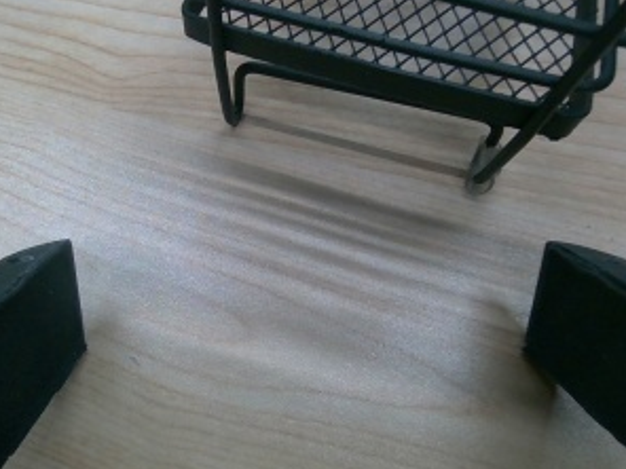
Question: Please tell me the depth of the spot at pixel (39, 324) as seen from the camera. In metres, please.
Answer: 0.067 m

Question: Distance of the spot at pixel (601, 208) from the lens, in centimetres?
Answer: 11.9 cm

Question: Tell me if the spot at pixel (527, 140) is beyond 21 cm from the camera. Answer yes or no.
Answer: no

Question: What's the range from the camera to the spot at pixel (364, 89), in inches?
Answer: 3.8 in

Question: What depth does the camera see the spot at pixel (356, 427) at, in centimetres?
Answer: 9.1 cm

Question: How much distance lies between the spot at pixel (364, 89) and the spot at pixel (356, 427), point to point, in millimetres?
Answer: 68 mm

